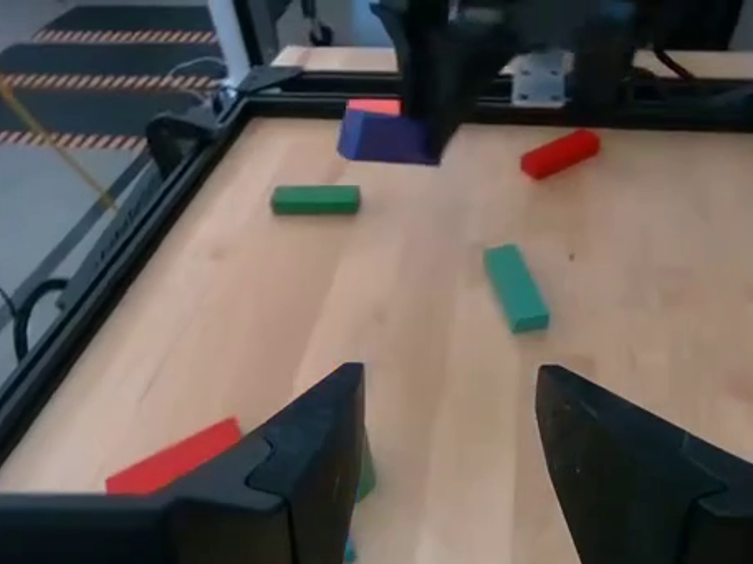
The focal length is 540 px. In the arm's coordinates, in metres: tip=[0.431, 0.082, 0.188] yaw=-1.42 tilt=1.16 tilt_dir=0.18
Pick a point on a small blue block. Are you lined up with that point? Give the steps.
Small blue block: at (383, 138)
Going straight down, the gripper lands: below the image
Error right in the image: about -0.026 m
Error up in the image: about 0.221 m
Image right, in the arm's axes = (cos(yaw), sin(yaw)) = (cos(-1.42), sin(-1.42)) = (0.150, -0.989)
Image up, in the arm's axes = (-sin(yaw), cos(yaw)) = (0.989, 0.150)
Move = error right * image right + error up * image up = -0.026 * (0.150, -0.989) + 0.221 * (0.989, 0.150) = (0.215, 0.059) m
New position = tip + move = (0.431, 0.082) + (0.215, 0.059) = (0.646, 0.141) m
Distance to move = sqrt(0.215^2 + 0.059^2) = 0.223 m
Lined up (within 0.02 m)? 0.223 >= 0.02, so no
